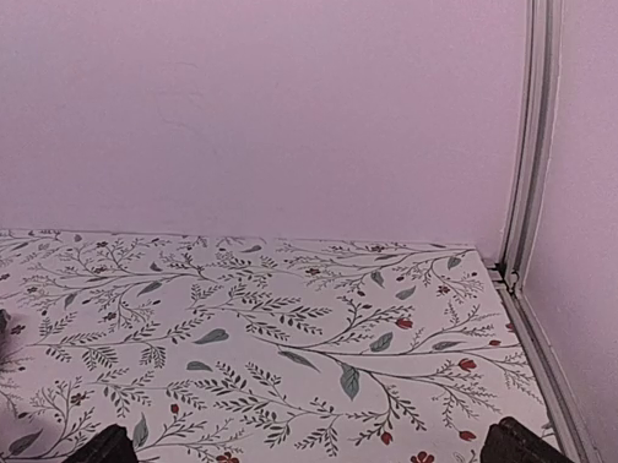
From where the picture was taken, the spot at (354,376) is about 31.0 centimetres away.
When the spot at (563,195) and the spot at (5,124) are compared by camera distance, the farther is the spot at (5,124).
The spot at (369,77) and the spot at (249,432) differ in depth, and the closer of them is the spot at (249,432).
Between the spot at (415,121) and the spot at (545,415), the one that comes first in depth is the spot at (545,415).
